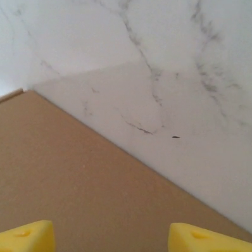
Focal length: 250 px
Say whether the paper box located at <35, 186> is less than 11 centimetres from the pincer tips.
Yes

